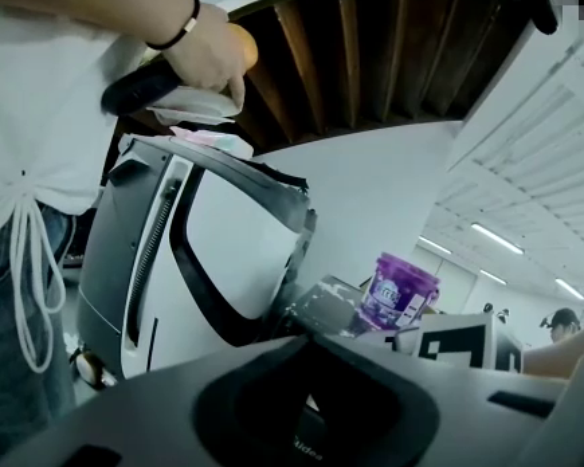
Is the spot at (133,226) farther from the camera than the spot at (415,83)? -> no
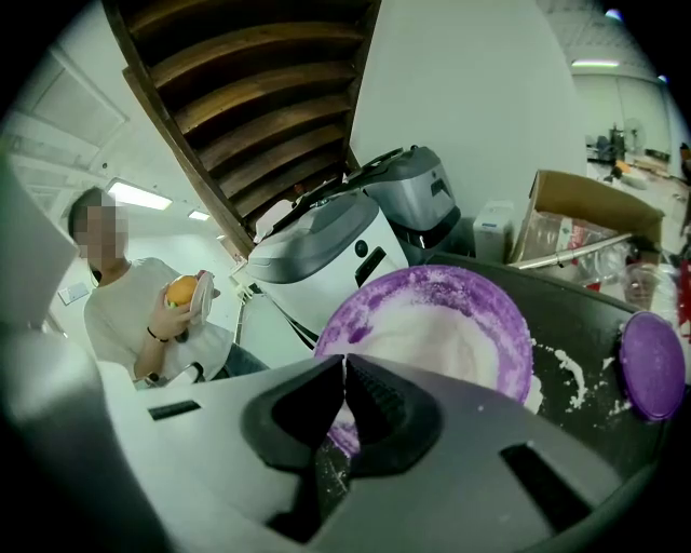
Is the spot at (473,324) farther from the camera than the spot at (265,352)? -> no
